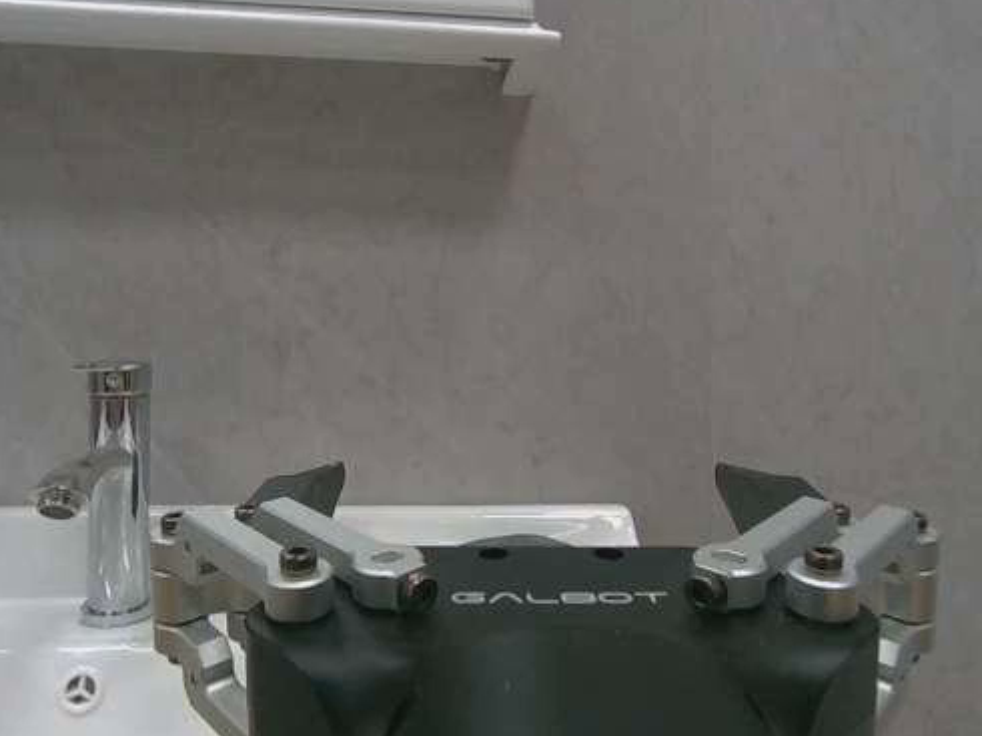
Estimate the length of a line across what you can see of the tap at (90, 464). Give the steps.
Physical span: about 19.0 cm
Endpoints: (89, 624), (91, 363)
Apparent span = sqrt((91 - 89)^2 + (624 - 363)^2) = 261 px
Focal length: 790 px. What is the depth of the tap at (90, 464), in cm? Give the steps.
Distance = focal length * physical span / apparent span = 790 * 19.0 / 261 = 57.5 cm
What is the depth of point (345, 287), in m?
0.672
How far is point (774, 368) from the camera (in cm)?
70.8
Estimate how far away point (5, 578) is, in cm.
60.0
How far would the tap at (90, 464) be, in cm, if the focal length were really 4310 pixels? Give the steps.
Distance = focal length * physical span / apparent span = 4310 * 19.0 / 261 = 313.8 cm
